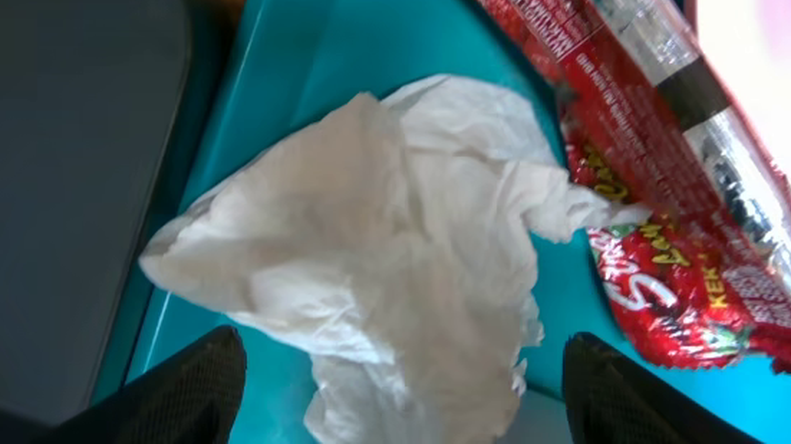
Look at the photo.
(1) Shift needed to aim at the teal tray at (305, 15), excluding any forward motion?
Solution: 2.4 centimeters to the left; 6.0 centimeters up
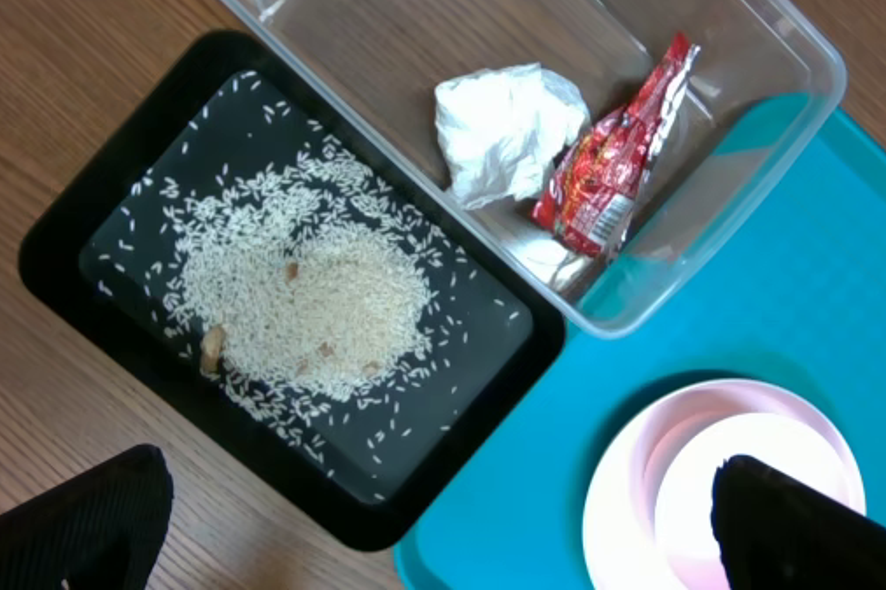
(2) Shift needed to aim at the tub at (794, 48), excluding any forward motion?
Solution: 17.1 centimeters to the right; 5.1 centimeters up
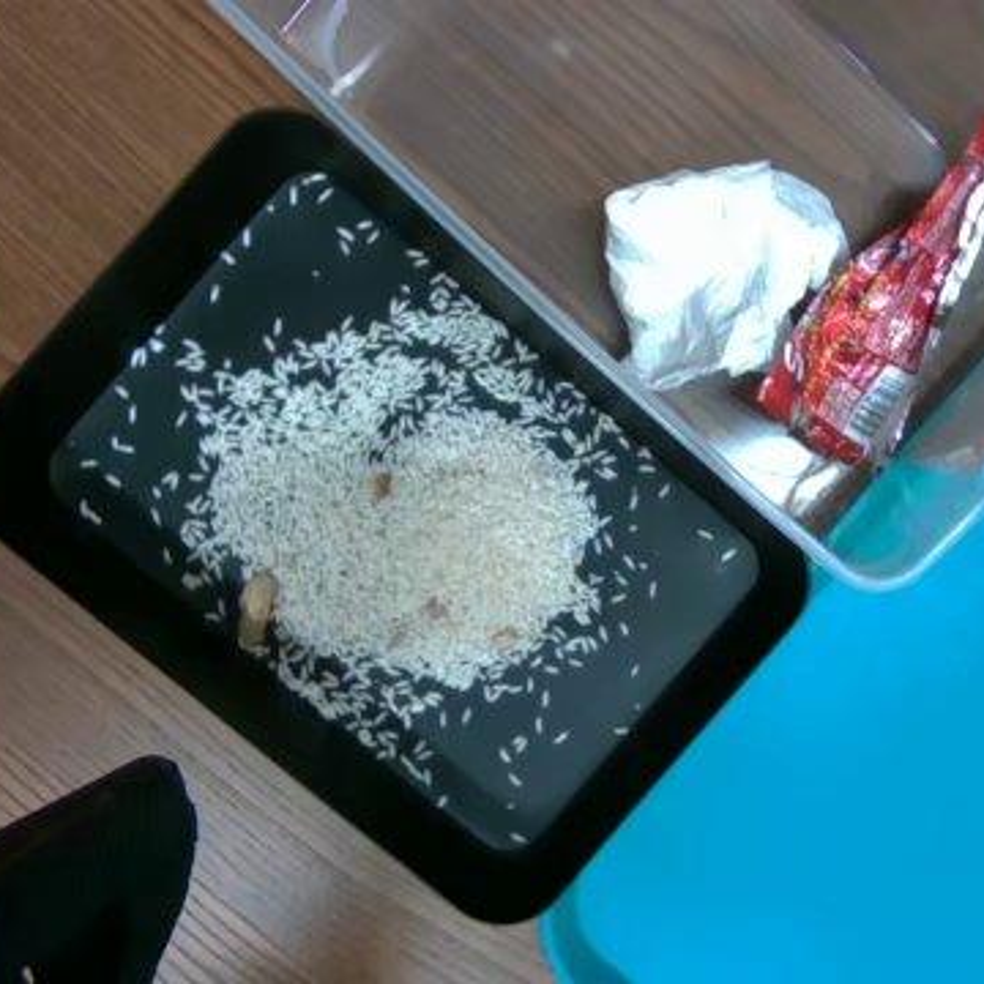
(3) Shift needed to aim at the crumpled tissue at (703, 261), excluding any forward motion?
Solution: 3.0 centimeters to the right; 0.8 centimeters up
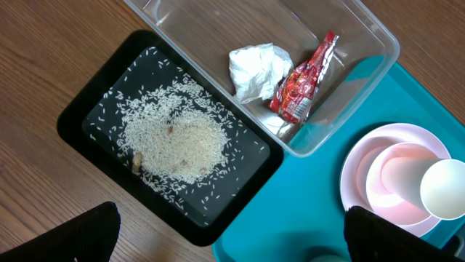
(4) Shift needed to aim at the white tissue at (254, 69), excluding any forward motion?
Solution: 2.8 centimeters to the right; 0.8 centimeters up
